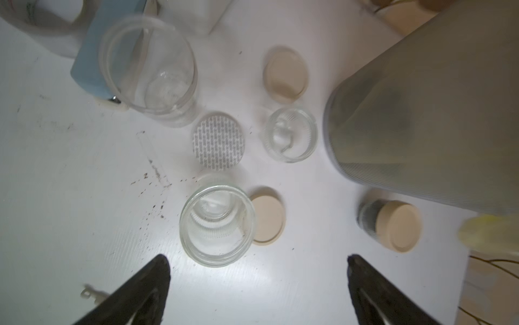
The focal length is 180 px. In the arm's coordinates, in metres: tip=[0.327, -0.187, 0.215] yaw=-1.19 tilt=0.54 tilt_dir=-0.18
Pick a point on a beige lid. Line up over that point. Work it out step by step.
Beige lid: at (399, 220)
Spot straight below the gripper: (219, 193)
Offset right in the picture: about 0.288 m
Offset up in the picture: about -0.047 m
Picture right, in the arm's axes = (cos(yaw), sin(yaw)) = (cos(-1.19), sin(-1.19)) = (0.372, -0.928)
Picture up, in the arm's axes = (-sin(yaw), cos(yaw)) = (0.928, 0.372)
Move = offset right * picture right + offset up * picture up = 0.288 * (0.372, -0.928) + (-0.047) * (0.928, 0.372) = (0.064, -0.285) m
New position = tip + move = (0.327, -0.187) + (0.064, -0.285) = (0.391, -0.472) m
Length of the move = sqrt(0.064^2 + (-0.285)^2) = 0.292 m
Lined up to begin with (within 0.02 m)? 0.292 >= 0.02, so no
